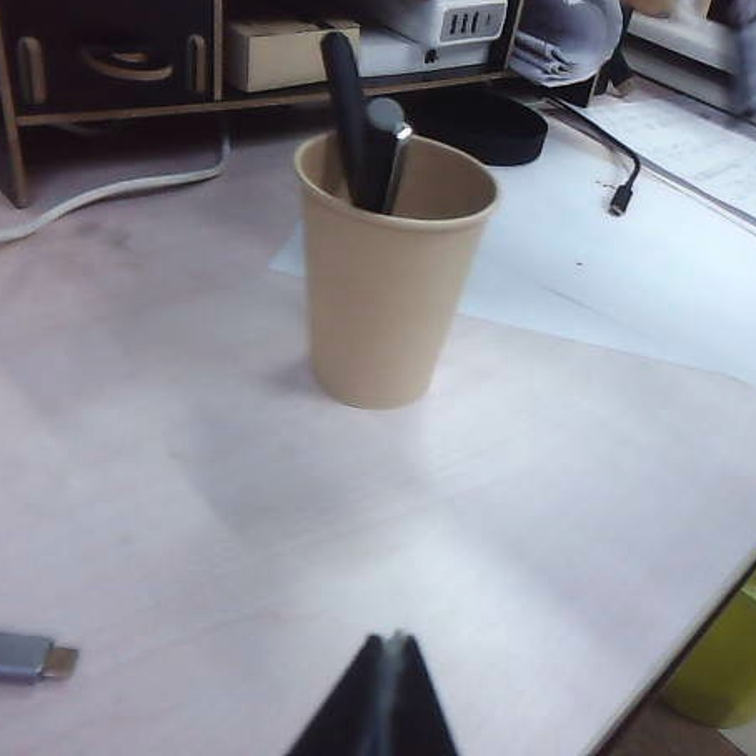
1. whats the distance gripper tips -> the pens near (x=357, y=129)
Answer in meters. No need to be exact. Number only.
0.19
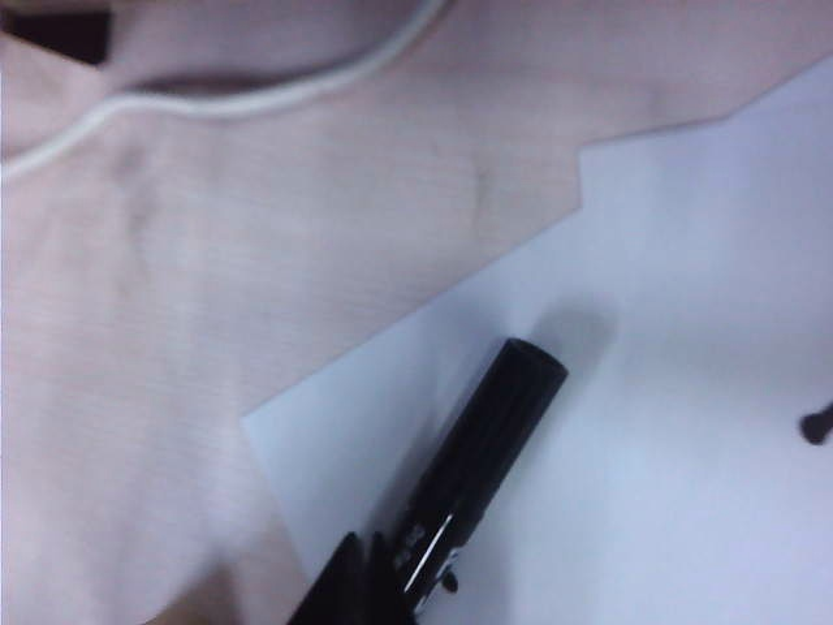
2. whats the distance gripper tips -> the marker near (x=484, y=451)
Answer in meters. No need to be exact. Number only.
0.04
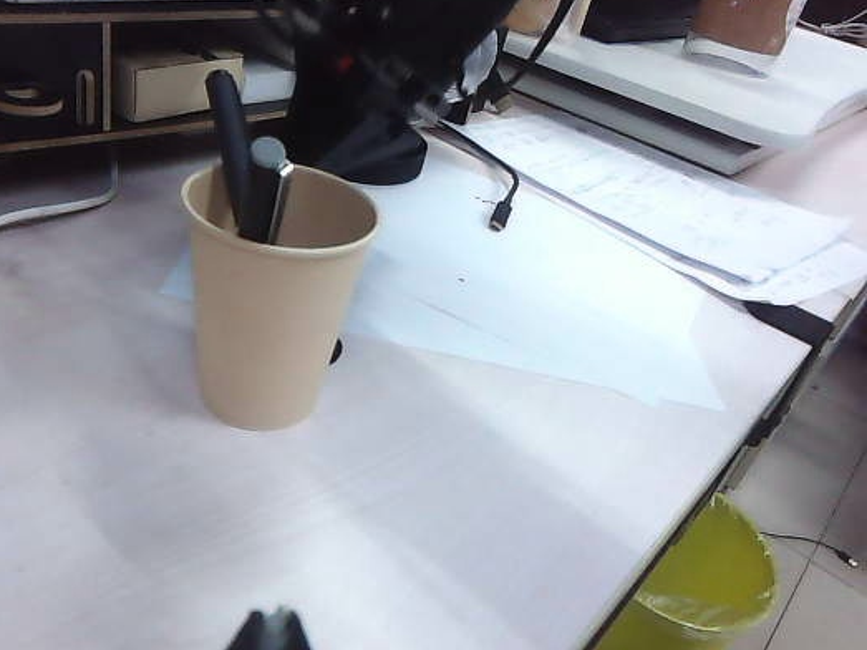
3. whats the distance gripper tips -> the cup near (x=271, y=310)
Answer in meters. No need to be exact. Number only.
0.19
